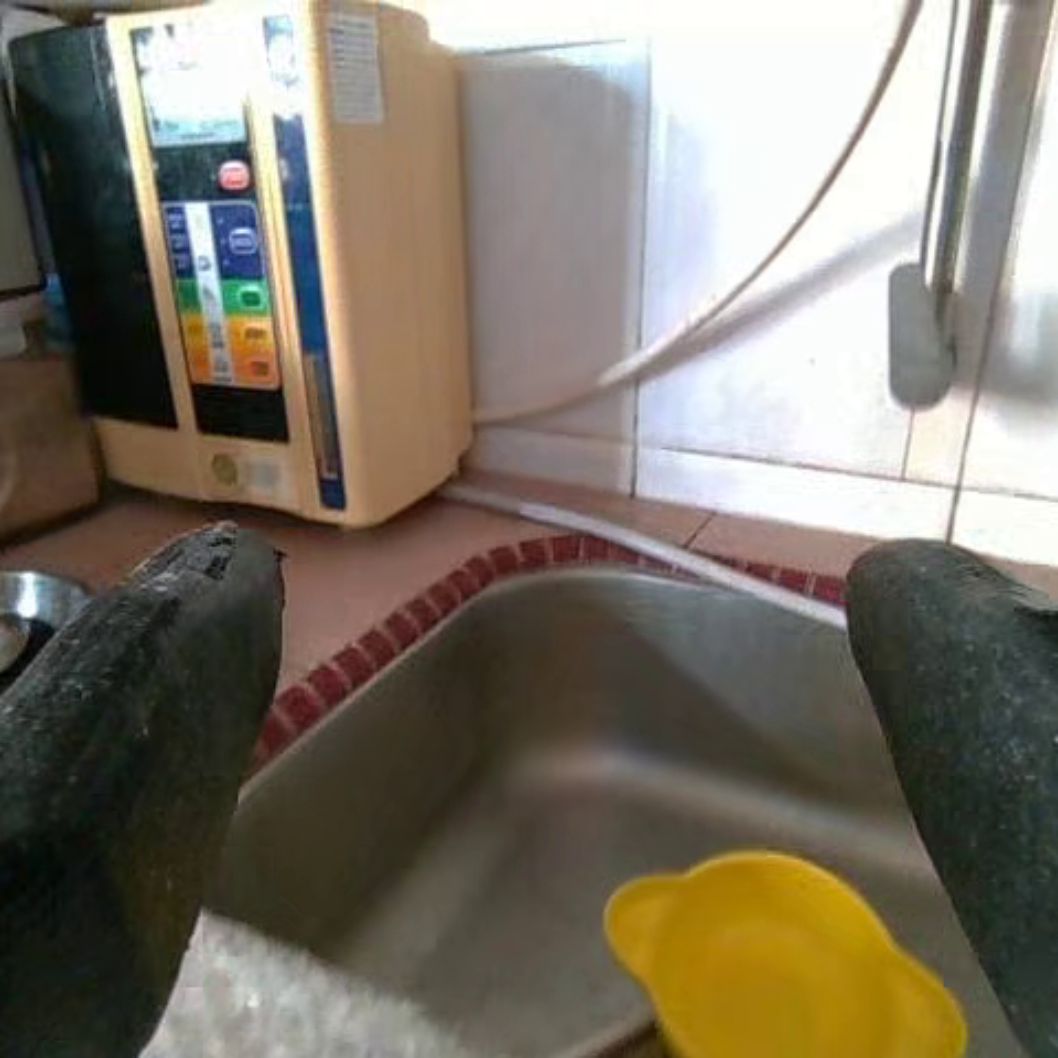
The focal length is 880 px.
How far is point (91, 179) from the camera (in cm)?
50.2
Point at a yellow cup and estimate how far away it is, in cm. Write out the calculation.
Pixel: (783, 979)
Opposite edges: (613, 954), (909, 954)
Span in the image = 909 - 613 = 296 px
True span ≈ 13.2 cm
Distance = focal length · true span / span in the image = 880 · 13.2 / 296 = 39.2 cm
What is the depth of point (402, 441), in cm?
51.5
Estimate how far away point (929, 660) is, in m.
0.083
